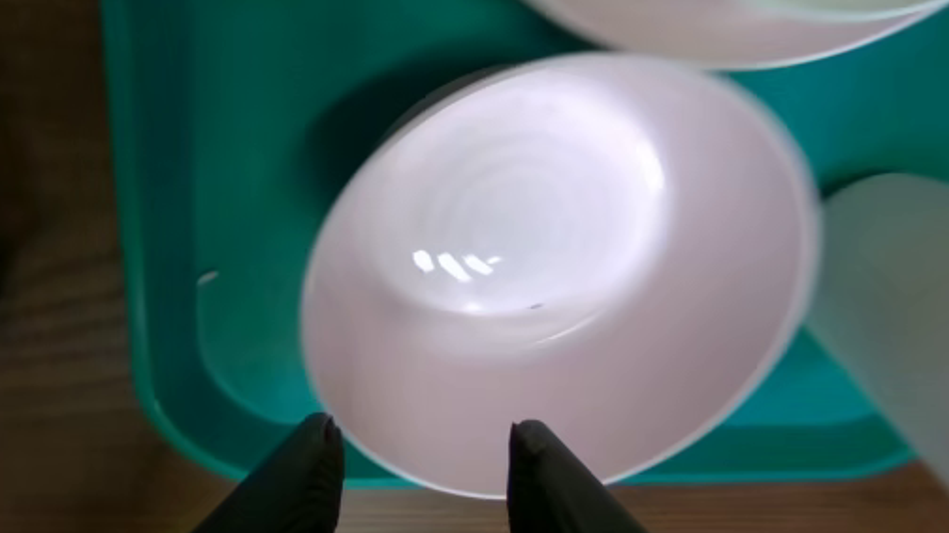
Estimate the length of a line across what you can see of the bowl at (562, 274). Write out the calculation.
Actual span: about 12.1 cm
Edges: (302, 308), (818, 236)
Apparent span = sqrt((818 - 302)^2 + (308 - 236)^2) = 521 px
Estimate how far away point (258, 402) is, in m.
0.201
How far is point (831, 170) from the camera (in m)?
0.189
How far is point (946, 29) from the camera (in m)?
0.172
